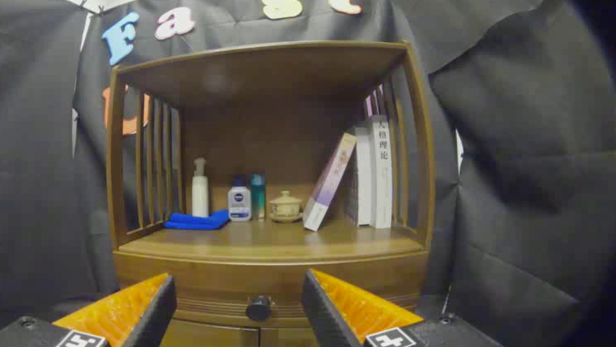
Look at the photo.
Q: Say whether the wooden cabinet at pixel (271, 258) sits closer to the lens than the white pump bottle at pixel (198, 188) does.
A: Yep.
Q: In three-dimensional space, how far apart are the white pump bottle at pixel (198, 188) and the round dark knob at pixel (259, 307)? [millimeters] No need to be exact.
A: 453 millimetres.
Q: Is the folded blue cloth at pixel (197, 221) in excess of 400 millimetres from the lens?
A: Yep.
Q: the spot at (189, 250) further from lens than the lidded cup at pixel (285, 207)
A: Nope.
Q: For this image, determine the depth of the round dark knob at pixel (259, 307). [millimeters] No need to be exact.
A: 322 millimetres.
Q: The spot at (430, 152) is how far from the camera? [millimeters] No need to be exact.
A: 392 millimetres.
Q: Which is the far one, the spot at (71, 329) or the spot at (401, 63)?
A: The spot at (401, 63).
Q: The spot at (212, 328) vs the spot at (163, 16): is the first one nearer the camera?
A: Yep.
